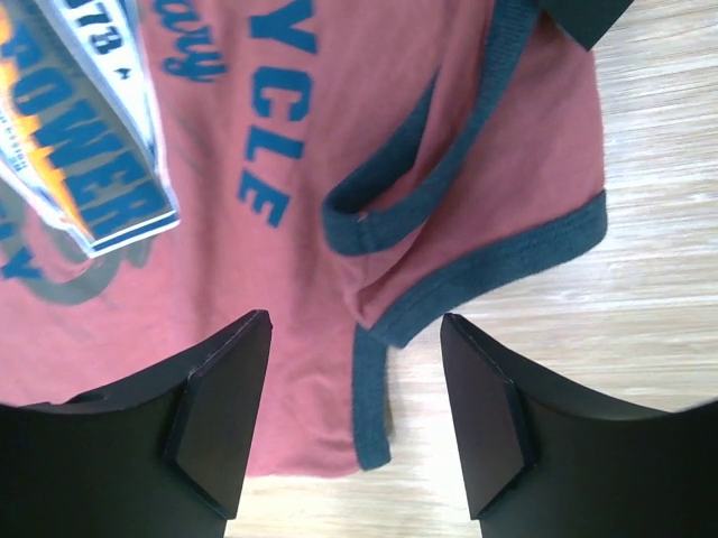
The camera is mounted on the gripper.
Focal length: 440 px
<question>How far off is the surface at 82,355 from whoever took this picture?</question>
<answer>Around 253 millimetres</answer>
<question>The surface at 541,222 vs the surface at 180,246, which is nearer the lens?</question>
<answer>The surface at 541,222</answer>
<question>is the surface at 312,52 behind the surface at 316,231 depth-wise
Answer yes or no.</question>
<answer>No</answer>
<question>Quick one: the surface at 488,408 nearer the lens than the surface at 542,325? Answer yes or no.</question>
<answer>Yes</answer>
<question>Work out how far the surface at 82,355 is from the surface at 541,222.</question>
<answer>Around 255 millimetres</answer>
